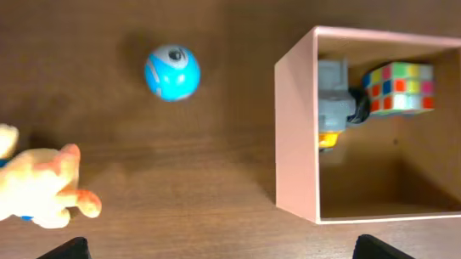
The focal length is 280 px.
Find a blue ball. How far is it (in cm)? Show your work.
Position in the image: (171, 68)
Edge pixels: (162, 47), (182, 97)
Apparent span = sqrt((182 - 162)**2 + (97 - 47)**2) = 54 px
Physical span ~ 5.6 cm
Distance = focal length * physical span / apparent span = 280 * 5.6 / 54 = 29.0 cm
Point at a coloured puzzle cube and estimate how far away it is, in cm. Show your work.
Position in the image: (398, 84)
Edge pixels: (397, 62), (399, 113)
Apparent span = sqrt((399 - 397)**2 + (113 - 62)**2) = 51 px
Physical span ~ 6.1 cm
Distance = focal length * physical span / apparent span = 280 * 6.1 / 51 = 33.5 cm
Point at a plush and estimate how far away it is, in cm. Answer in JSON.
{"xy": [23, 187], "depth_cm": 24.8}
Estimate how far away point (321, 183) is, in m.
0.367
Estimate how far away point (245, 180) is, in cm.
35.1
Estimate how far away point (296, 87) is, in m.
0.302
